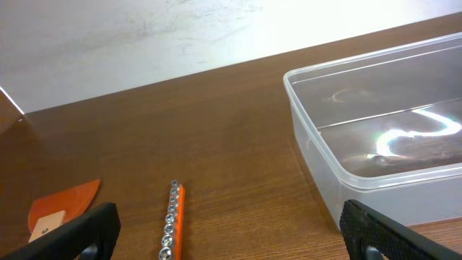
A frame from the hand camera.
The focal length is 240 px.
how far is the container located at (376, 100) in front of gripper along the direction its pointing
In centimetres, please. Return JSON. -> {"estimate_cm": 24.0}
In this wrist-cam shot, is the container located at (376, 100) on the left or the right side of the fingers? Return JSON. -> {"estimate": "right"}
